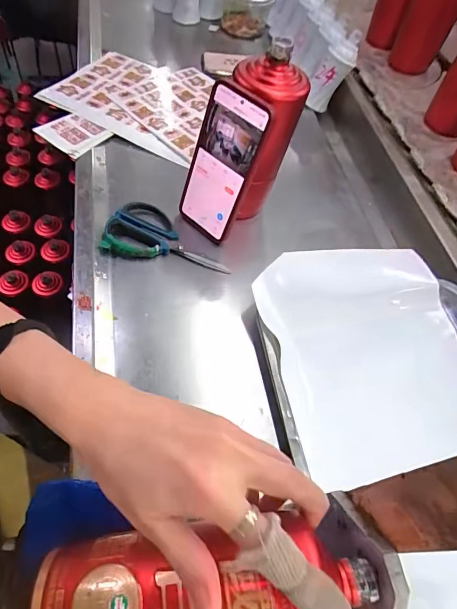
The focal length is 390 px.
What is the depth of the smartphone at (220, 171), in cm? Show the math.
Opposite edges: (245, 92), (204, 236)
Real span parallel to the image plane ≈ 17.9 cm
Span in pixels = √((245 − 204)² + (236 − 92)²) = 150 px
Depth = focal length × real span ÷ span in pixels = 390 × 17.9 ÷ 150 = 46.5 cm
